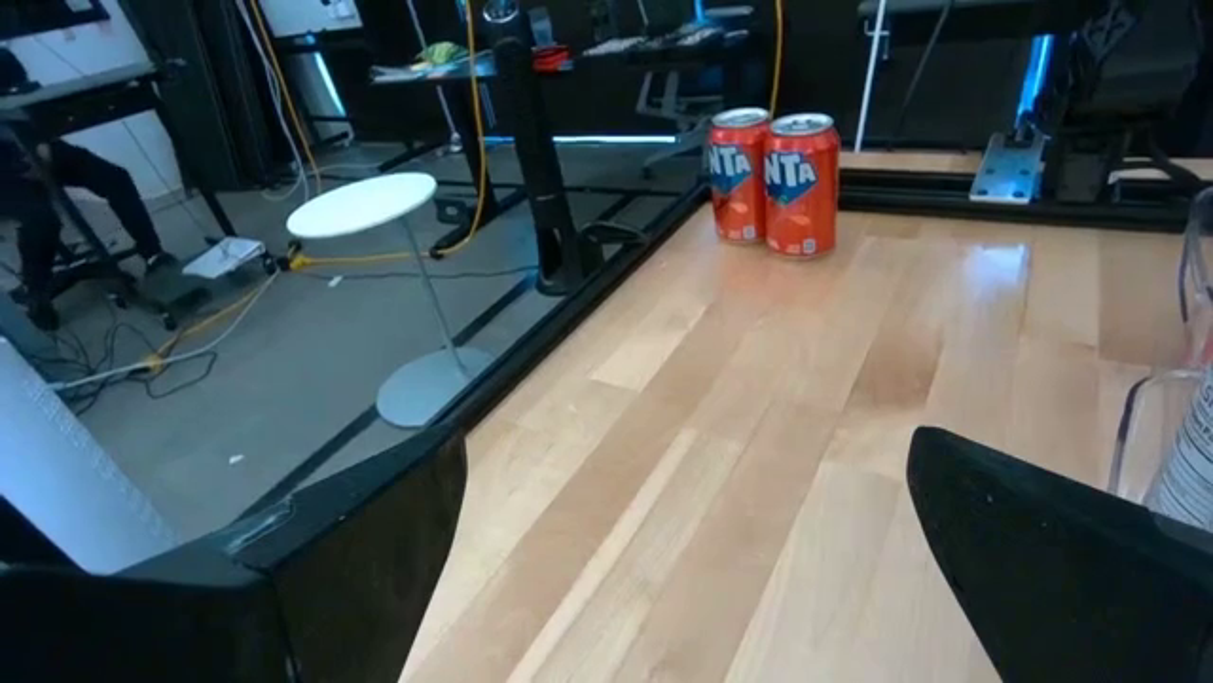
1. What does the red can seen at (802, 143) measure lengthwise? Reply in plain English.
Along its longest axis, the red can seen at (802, 143) measures 0.126 m.
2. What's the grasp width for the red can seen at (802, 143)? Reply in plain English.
The estimated width of the red can seen at (802, 143) is 0.064 m.
